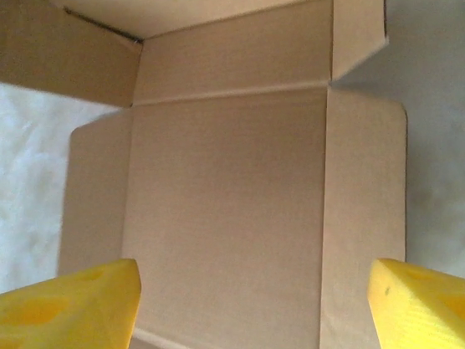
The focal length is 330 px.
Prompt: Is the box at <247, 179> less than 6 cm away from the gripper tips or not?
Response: Nope.

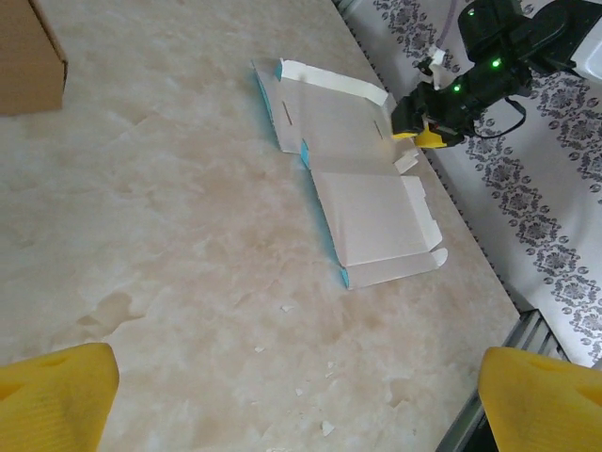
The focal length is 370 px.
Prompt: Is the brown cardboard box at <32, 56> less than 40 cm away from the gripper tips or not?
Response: Yep.

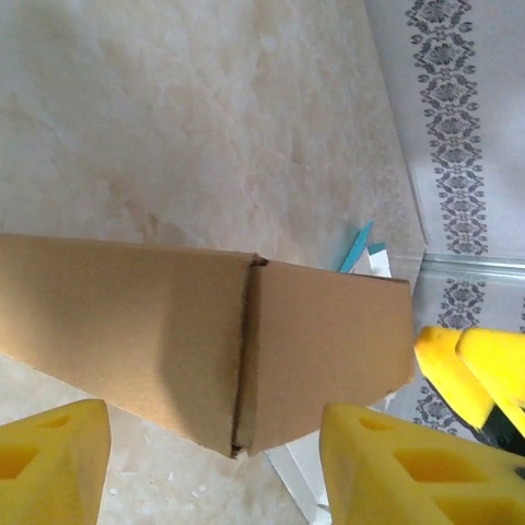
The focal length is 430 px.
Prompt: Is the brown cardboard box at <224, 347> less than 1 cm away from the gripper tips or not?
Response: Nope.

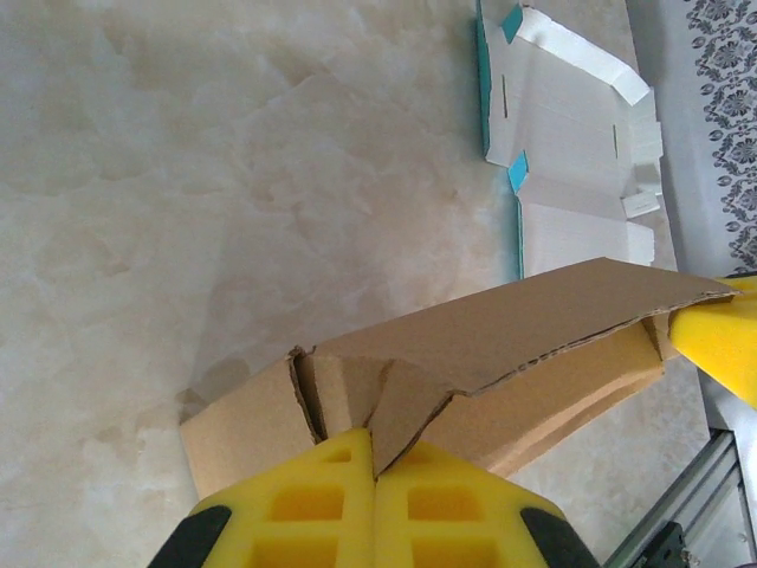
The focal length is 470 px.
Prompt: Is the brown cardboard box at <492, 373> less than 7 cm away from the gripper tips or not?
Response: Yep.

